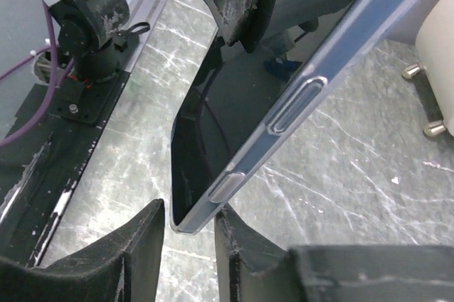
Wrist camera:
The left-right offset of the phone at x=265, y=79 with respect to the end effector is 2.4 cm right.
